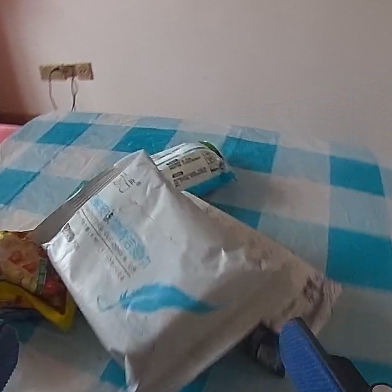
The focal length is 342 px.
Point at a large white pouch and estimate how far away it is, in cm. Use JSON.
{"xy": [177, 274], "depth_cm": 16.3}
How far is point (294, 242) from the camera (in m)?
0.240
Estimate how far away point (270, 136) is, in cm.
35.1
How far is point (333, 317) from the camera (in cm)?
19.1
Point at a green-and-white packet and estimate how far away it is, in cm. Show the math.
Pixel: (194, 166)
Edges: (179, 144), (207, 194)
Apparent span = sqrt((207 - 179)**2 + (194 - 144)**2) = 57 px
True span ~ 5.0 cm
Distance = focal length * true span / apparent span = 342 * 5.0 / 57 = 30.0 cm
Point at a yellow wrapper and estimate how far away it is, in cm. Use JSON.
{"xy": [6, 280], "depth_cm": 20.0}
